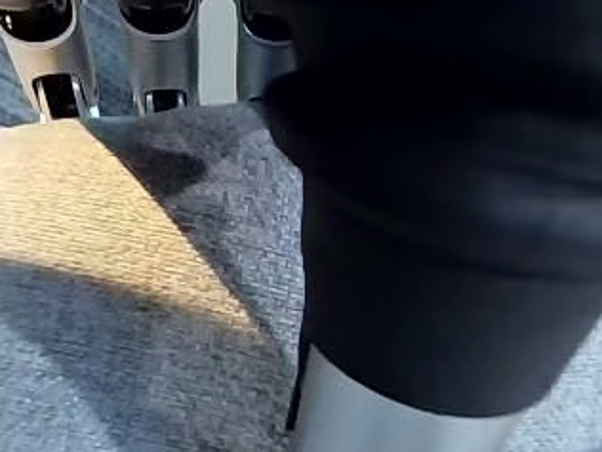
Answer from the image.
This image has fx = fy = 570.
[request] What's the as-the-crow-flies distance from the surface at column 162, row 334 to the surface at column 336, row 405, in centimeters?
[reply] 4.0 cm.
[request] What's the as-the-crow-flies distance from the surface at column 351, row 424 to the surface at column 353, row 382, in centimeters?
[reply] 0.7 cm.
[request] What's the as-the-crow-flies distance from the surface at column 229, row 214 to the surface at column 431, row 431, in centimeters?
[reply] 5.6 cm.
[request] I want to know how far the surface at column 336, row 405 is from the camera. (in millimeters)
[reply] 74 mm.
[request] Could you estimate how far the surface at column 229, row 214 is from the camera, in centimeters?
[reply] 10.9 cm.
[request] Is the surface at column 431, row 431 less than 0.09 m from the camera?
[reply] Yes.
